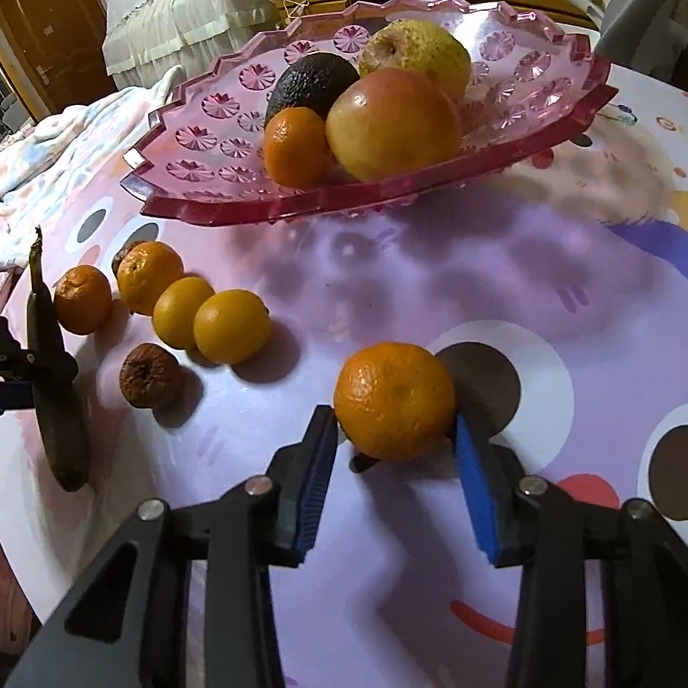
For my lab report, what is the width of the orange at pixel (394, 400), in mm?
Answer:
approximately 38 millimetres
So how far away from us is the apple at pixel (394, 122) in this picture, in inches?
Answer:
approximately 6 inches
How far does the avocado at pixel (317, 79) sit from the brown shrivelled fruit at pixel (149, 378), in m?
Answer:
approximately 0.19 metres
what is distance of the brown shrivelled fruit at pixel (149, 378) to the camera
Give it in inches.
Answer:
approximately 5 inches
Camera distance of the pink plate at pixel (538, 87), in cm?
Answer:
approximately 17 centimetres
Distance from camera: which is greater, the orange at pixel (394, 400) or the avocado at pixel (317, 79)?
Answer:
the avocado
